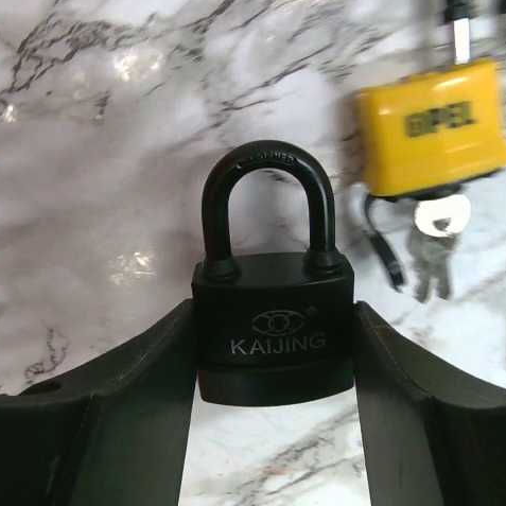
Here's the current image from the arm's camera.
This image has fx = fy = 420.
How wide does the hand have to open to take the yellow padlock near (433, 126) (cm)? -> 4.5
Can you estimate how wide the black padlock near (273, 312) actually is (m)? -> 0.051
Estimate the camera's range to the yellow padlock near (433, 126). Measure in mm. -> 132
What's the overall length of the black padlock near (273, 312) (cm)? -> 8.4
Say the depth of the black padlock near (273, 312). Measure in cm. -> 12.9
